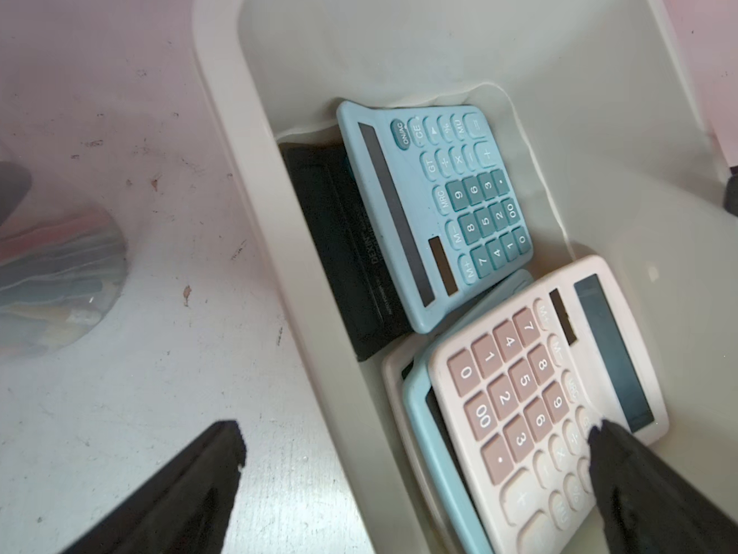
If only the right half of the picture were kept, would the pink calculator at column 545, row 367 be cropped out? Return JSON. Answer: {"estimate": "no"}
Is it true that the pink calculator at column 545, row 367 is anywhere but the right half of the image? Return JSON. Answer: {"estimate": "no"}
